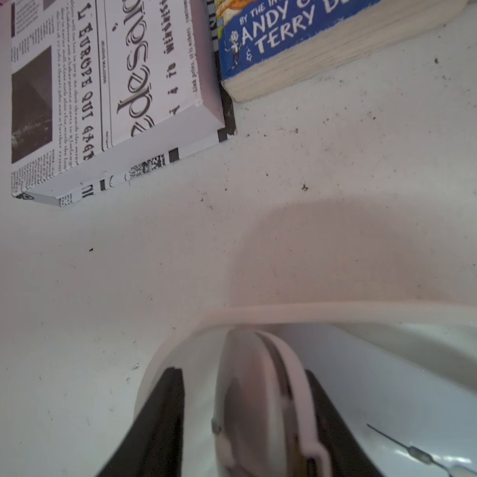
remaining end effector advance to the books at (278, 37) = 11 cm
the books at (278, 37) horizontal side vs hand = right
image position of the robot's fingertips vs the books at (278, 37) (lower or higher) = lower
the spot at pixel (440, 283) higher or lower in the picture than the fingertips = higher
